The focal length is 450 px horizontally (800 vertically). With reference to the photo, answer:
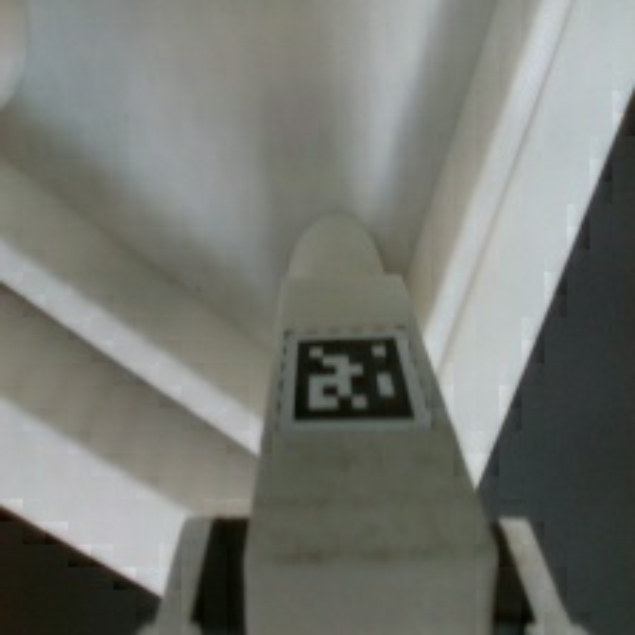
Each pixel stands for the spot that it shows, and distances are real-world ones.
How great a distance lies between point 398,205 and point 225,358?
0.06 meters

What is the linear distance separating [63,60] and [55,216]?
0.083 ft

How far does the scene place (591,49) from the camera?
0.353 feet

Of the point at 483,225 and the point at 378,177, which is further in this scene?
the point at 378,177

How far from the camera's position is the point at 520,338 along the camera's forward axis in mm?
123

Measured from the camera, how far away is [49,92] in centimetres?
13.0

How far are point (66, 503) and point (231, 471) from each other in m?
0.05

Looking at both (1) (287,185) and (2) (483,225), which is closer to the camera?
(2) (483,225)

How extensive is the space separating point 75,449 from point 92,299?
0.03m

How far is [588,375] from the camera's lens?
16.1 centimetres

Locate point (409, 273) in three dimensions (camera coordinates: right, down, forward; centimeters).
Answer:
(2.9, -0.7, 14.6)

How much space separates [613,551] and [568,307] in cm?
6.8

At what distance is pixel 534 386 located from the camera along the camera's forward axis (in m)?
0.16

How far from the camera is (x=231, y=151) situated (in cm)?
13.6

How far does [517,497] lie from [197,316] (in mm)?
124

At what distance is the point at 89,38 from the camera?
5.01 inches

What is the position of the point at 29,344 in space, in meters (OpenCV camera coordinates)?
(-0.086, 0.005, 0.133)

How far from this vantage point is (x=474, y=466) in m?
0.13

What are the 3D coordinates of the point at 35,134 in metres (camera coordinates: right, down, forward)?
(-0.084, -0.029, 0.132)

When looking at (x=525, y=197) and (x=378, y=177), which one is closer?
(x=525, y=197)

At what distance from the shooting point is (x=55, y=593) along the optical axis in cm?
17.2
